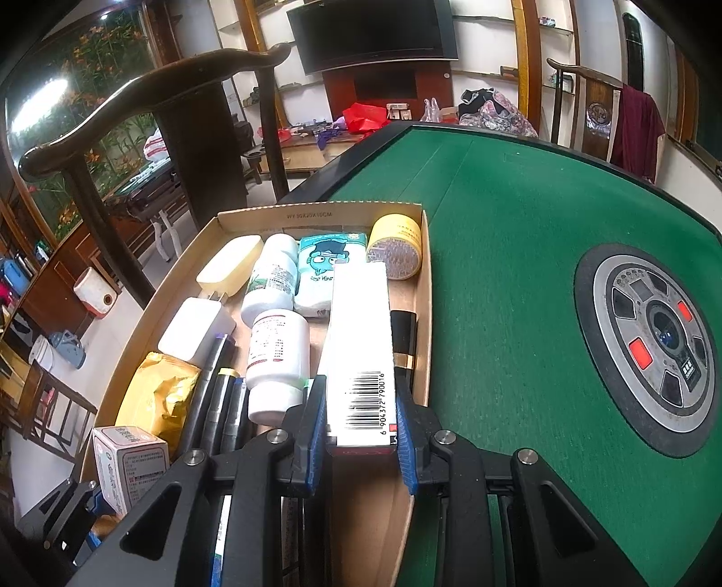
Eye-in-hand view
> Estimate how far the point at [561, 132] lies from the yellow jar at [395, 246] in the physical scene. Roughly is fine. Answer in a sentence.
The distance of the yellow jar at [395, 246] from the point at [561, 132] is about 2.17 metres.
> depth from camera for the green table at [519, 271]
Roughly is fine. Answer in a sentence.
The camera depth at the green table at [519, 271] is 0.20 metres.
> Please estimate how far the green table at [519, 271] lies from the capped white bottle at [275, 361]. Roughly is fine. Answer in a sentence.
The distance separating the green table at [519, 271] and the capped white bottle at [275, 361] is roughly 0.19 metres.
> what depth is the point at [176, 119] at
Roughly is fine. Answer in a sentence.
In this image, the depth of the point at [176, 119] is roughly 0.22 metres.
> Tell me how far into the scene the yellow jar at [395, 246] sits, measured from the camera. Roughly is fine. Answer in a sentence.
From the lens, the yellow jar at [395, 246] is about 0.18 metres away.
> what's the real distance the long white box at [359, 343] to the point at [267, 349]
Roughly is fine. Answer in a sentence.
A straight line from the long white box at [359, 343] to the point at [267, 349] would be 0.05 metres long.
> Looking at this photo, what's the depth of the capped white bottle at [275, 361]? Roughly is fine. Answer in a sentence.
The camera is separated from the capped white bottle at [275, 361] by 0.13 metres.
